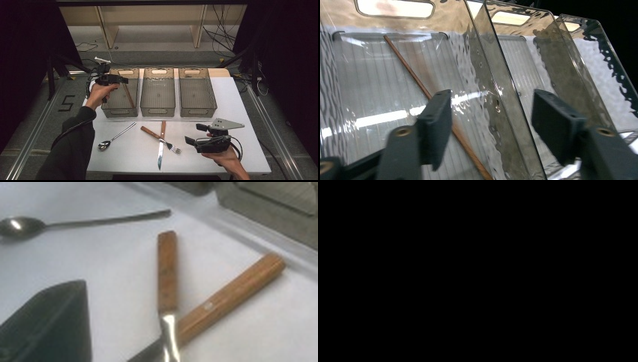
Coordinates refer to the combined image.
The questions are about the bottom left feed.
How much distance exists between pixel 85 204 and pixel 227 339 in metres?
0.243

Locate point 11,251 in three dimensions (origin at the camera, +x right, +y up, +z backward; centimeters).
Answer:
(-14.2, 2.0, -39.5)

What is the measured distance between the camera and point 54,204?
0.442 metres

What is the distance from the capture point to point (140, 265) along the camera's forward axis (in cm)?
32.4

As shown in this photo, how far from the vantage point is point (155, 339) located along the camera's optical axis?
0.864 feet

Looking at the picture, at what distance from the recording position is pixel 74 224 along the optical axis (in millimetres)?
398

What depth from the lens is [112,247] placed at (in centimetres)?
35.4

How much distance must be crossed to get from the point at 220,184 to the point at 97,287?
0.436ft

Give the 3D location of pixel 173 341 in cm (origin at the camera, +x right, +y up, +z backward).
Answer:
(1.0, -4.4, -25.0)

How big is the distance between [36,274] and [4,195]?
18.1cm

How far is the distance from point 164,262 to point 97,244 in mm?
95

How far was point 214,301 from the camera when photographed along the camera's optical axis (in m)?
0.256

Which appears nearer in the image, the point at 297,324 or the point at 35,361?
the point at 35,361

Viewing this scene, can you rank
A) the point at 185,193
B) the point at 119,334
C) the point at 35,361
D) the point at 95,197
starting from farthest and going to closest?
1. the point at 95,197
2. the point at 185,193
3. the point at 119,334
4. the point at 35,361

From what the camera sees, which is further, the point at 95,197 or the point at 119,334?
the point at 95,197

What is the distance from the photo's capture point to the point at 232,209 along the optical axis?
33.6 cm

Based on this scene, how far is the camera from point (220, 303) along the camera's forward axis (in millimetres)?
254
